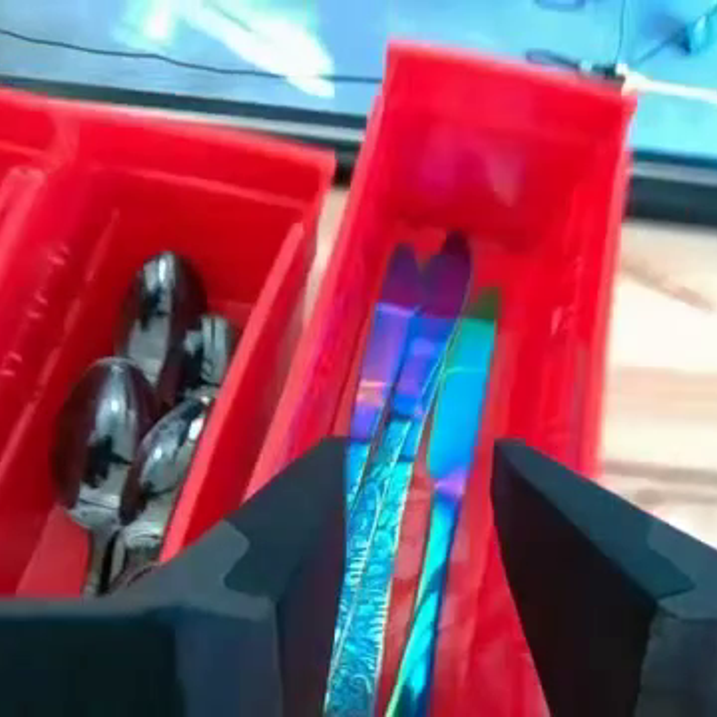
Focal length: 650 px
gap fingertips the knives at (407, 427) - 18.6 centimeters
